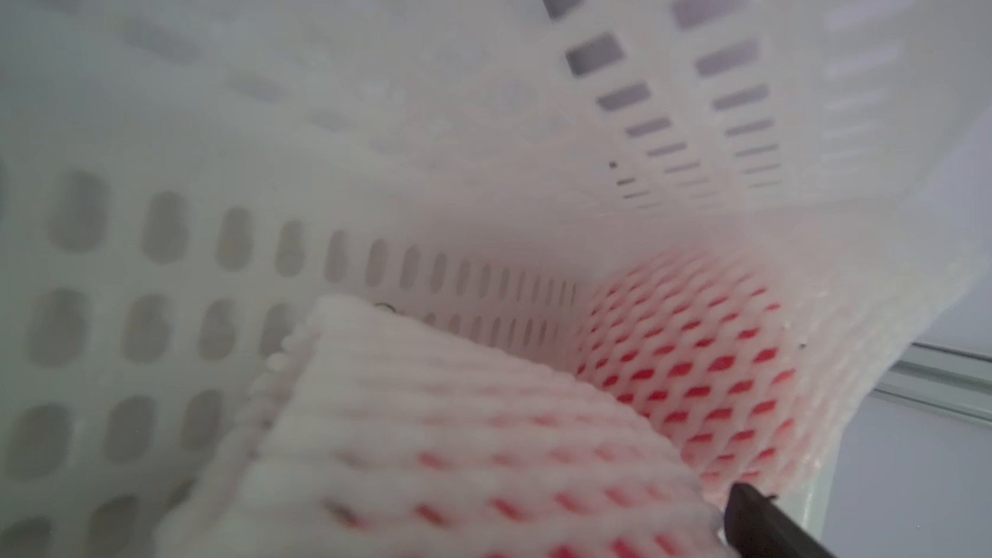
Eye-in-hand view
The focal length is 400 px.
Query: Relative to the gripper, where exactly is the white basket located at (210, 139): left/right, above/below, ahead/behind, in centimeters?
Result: left 4.9, then up 7.9, then back 0.0
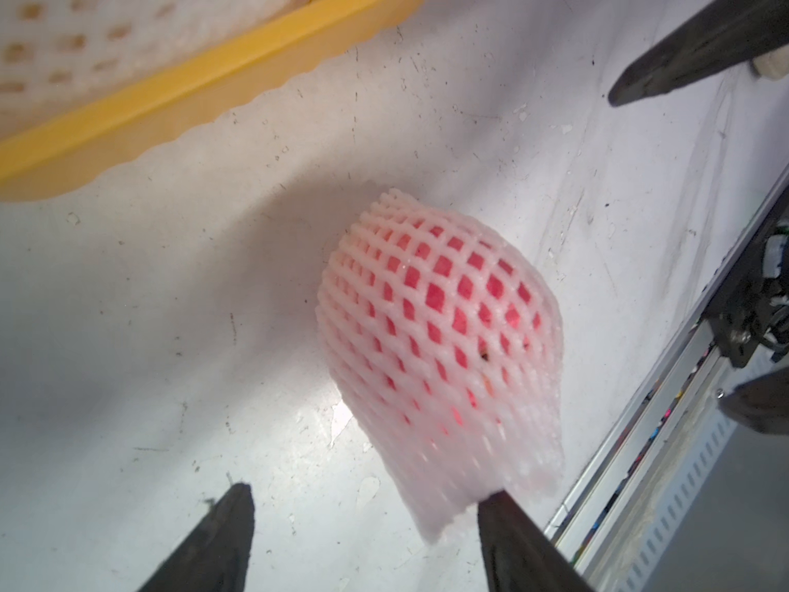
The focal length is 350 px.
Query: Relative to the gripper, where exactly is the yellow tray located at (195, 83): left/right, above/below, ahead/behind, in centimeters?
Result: left 4.2, then up 9.5, then forward 3.4
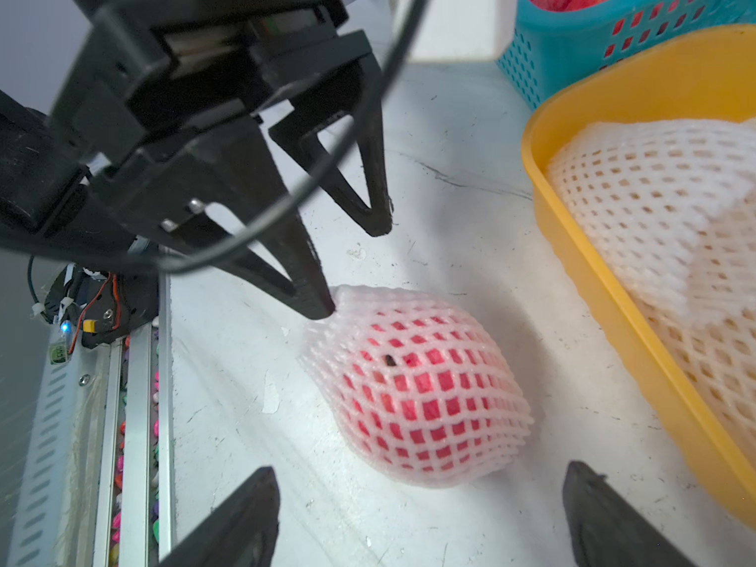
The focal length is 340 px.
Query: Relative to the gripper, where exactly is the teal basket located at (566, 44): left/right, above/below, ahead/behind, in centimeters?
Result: right 8.5, then up 12.1, then forward 17.1
